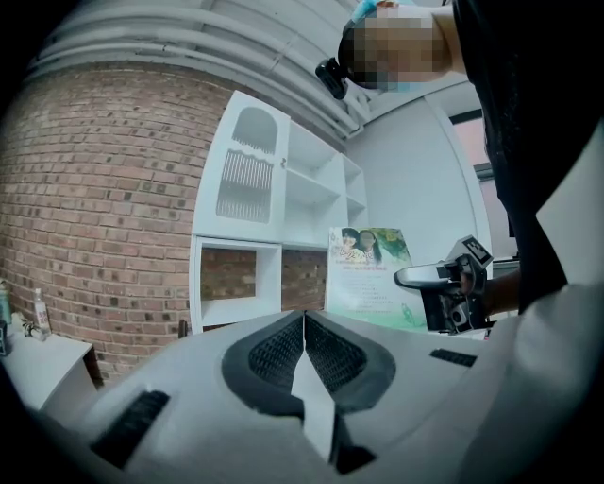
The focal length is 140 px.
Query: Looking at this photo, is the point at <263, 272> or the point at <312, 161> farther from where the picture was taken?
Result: point at <312, 161>
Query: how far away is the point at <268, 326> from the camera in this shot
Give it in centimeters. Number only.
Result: 8
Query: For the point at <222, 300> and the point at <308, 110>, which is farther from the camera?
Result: point at <308, 110>
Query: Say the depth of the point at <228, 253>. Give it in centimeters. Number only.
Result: 67
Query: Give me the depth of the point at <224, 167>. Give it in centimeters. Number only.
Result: 40
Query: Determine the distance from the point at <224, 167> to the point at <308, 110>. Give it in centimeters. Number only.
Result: 128
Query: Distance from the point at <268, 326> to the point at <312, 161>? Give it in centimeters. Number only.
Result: 104
